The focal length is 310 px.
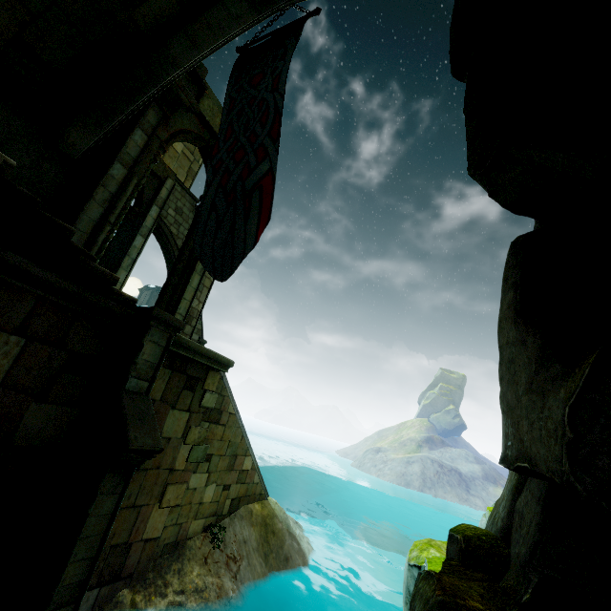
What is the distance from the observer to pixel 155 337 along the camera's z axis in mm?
5598

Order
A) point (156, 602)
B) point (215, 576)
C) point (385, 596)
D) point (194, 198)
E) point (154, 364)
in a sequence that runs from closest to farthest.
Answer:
point (154, 364), point (156, 602), point (215, 576), point (385, 596), point (194, 198)

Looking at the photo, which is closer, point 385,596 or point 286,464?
point 385,596

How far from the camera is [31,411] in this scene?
14.2 feet

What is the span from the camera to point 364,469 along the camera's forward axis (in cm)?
4669

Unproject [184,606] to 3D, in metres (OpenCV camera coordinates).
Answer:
(-2.48, 6.19, 6.27)

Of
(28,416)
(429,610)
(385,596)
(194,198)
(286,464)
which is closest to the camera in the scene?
(429,610)

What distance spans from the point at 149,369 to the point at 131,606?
4.62 metres

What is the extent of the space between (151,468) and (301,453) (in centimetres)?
7825

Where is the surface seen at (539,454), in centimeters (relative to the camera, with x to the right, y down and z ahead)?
(108, 69, 141)

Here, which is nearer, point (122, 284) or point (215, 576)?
point (215, 576)

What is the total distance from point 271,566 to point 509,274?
409 inches

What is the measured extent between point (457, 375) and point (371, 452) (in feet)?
123

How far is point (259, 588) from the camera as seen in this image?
311 inches

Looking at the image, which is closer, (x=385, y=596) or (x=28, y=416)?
(x=28, y=416)

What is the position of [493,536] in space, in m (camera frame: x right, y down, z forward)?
(1.58, 1.94, 2.57)

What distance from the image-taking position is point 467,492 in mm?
39812

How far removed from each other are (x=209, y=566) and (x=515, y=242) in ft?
30.5

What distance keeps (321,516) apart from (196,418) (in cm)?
3519

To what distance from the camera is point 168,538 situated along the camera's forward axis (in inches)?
273

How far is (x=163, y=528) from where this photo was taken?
22.3 feet

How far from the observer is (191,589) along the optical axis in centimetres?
663

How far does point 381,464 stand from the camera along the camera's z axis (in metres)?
45.7
